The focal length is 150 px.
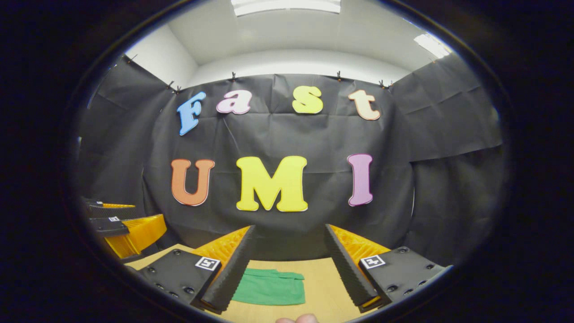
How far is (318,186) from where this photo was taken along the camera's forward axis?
679 mm

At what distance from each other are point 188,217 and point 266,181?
0.505 m

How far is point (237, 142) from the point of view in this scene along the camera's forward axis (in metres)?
0.706

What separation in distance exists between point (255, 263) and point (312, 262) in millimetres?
310

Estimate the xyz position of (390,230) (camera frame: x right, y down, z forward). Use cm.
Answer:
(63.4, 45.6, 62.6)

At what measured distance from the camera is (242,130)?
0.715 metres

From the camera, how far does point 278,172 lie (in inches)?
27.09

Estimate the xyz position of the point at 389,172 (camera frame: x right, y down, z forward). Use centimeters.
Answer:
(61.5, 5.3, 70.4)

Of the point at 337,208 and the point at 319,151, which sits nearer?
the point at 337,208

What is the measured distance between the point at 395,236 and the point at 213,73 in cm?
186.6

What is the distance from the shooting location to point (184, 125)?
0.671 meters

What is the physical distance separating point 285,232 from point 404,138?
1018 millimetres

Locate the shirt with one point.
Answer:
(269, 287)

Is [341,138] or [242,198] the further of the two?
[341,138]

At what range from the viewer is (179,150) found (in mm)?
661

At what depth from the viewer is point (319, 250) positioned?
62.8 cm

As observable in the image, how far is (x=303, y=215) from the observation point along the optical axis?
0.646 m

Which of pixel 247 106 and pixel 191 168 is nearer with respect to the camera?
pixel 191 168
